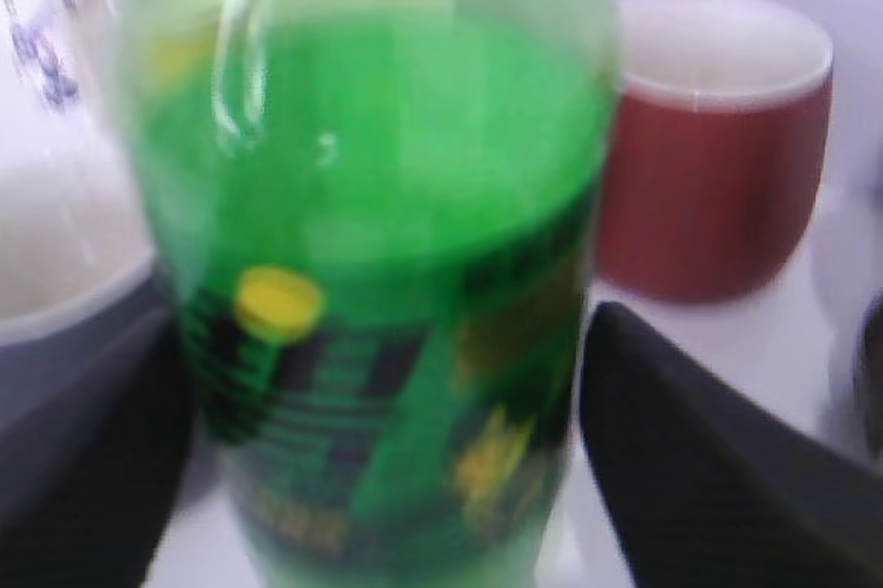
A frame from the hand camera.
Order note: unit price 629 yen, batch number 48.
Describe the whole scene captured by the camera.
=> A blurry, see-through container with bright green inside and a green, black and yellow pattern fills the middle of the view, between two dark gripper fingers. Behind it on a white surface are a dark red cup on the right and part of a dark grey cup with a pale inside on the left.
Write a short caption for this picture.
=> A gripper's dark fingers frame a clear and green container, with cups standing nearby on a white surface.
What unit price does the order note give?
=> The order note gives a unit price of 629 yen.
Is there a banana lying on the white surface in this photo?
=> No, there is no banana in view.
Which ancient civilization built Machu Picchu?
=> The Inca
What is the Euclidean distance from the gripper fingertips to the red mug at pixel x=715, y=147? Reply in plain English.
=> Right now, the red mug at pixel x=715, y=147 is 11.5 centimetres from the gripper tips.
